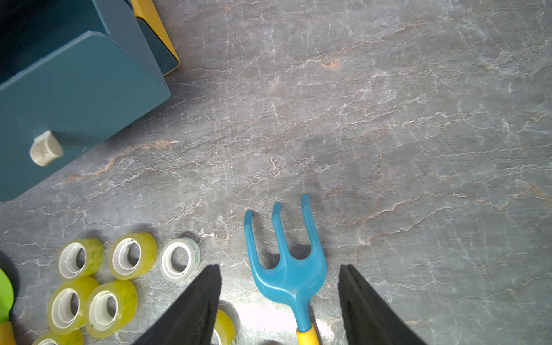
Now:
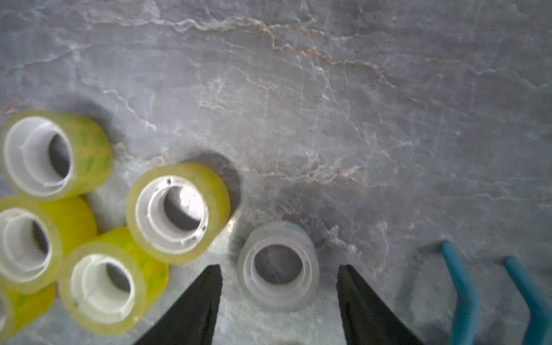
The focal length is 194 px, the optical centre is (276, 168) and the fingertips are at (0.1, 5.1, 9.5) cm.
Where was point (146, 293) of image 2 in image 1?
[123, 305]
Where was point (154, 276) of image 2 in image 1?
[127, 295]
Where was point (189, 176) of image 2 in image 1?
[133, 236]
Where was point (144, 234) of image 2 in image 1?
[118, 271]
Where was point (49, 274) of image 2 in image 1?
[78, 318]
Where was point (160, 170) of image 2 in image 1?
[120, 239]
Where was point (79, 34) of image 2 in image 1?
[86, 205]
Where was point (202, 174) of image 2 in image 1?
[139, 234]
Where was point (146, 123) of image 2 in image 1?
[115, 227]
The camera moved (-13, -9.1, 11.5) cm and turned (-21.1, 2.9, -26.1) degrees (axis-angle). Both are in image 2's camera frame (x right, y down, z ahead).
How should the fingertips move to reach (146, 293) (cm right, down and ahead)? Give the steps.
In image 1: (123, 305)
Lens distortion: small
With the camera's turn undone = (123, 305) rotated by (21.1, -2.9, 26.1) degrees = (97, 149)
Shift in y = 149 - 293 = -144 px
Pixels from centre = 149 - 168 = -19 px
Depth = (focal length × move down - pixels from centre × move ahead) / shift = (194 × (-9.1) - (-19) × 11.5) / (-144) = (-1765.4 - (-218.5)) / (-144) = -1546.9 / (-144) = 10.7 cm
Right of the camera ≈ -7.2 cm
Down from the camera ≈ 6.5 cm
From the fingertips = (right, down, depth) - fingertips = (-7.2, 6.5, 10.7) - (0.1, 5.1, 9.5) = (-7.3, 1.4, 1.2) cm
Is that point where the fingertips would close? no
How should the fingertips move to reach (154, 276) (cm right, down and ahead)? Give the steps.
In image 1: (127, 295)
Lens distortion: small
With the camera's turn undone = (127, 295) rotated by (21.1, -2.9, 26.1) degrees = (102, 143)
Shift in y = 143 - 276 = -133 px
Pixels from centre = 143 - 168 = -25 px
Depth = (focal length × move down - pixels from centre × move ahead) / shift = (194 × (-9.1) - (-25) × 11.5) / (-133) = (-1765.4 - (-287.5)) / (-133) = -1477.9 / (-133) = 11.1 cm
Right of the camera ≈ -7.0 cm
Down from the camera ≈ 5.8 cm
From the fingertips = (right, down, depth) - fingertips = (-7.0, 5.8, 11.1) - (0.1, 5.1, 9.5) = (-7.1, 0.7, 1.6) cm
Is that point where the fingertips would close? no
